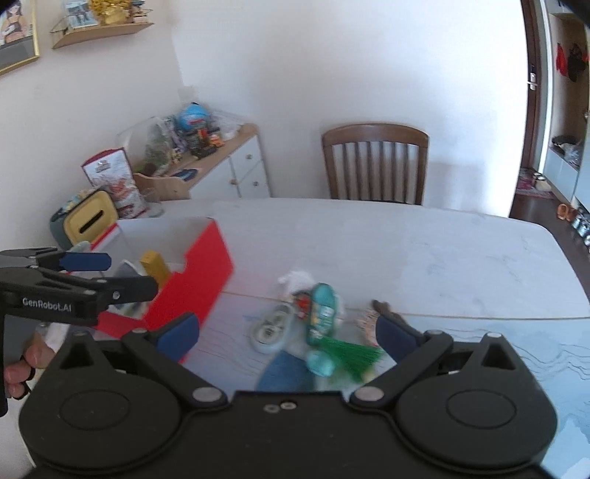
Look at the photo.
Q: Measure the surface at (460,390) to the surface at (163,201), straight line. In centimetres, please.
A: Looks like 89.8 cm.
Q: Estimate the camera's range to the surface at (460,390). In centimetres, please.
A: Depth: 5.1 cm.
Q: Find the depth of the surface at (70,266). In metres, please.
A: Approximately 0.195 m.
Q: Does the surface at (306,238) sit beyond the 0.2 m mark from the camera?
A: Yes
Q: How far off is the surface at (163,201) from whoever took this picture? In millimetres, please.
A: Roughly 807 mm.
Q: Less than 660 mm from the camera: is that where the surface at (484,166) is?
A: No
